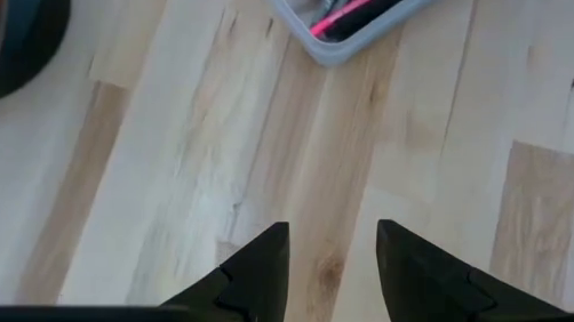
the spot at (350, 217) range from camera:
9.4 inches
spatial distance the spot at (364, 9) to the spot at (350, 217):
5.5 inches
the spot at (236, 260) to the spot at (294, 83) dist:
7.9 inches
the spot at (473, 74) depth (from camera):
10.0 inches
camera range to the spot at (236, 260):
3.1 inches
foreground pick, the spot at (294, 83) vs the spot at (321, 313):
The spot at (321, 313)
